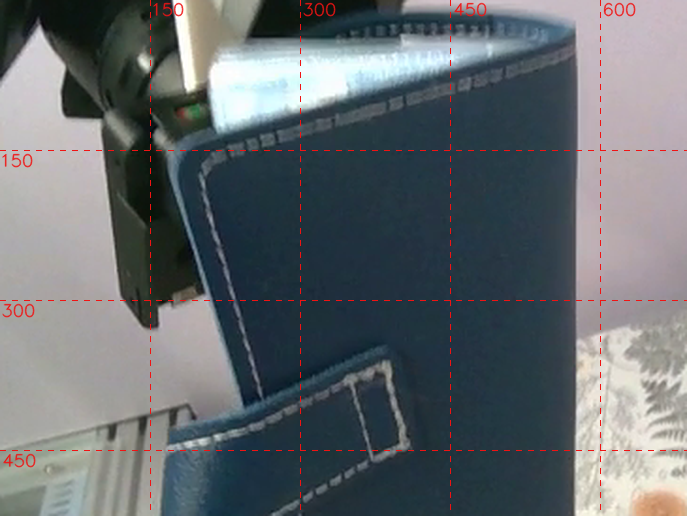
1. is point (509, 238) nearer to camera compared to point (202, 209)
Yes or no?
no
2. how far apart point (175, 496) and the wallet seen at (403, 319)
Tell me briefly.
Looks like 4.7 centimeters.
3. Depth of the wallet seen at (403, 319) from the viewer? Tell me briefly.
Looks like 13.4 centimeters.
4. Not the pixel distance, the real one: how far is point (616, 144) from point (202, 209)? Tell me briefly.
Just about 61.5 centimeters.
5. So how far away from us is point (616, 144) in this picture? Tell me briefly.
I'd say 67.2 centimeters.
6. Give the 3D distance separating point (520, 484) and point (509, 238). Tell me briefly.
Around 5.2 centimeters.
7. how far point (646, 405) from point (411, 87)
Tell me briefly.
It comes to 59.0 centimeters.
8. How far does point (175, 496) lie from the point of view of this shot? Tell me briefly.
Its depth is about 13.3 centimeters.
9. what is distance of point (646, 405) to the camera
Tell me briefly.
Depth: 64.3 centimeters.
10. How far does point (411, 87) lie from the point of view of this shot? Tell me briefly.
Point (411, 87) sits about 12.5 centimeters away.
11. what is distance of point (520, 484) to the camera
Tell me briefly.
Its depth is about 15.6 centimeters.
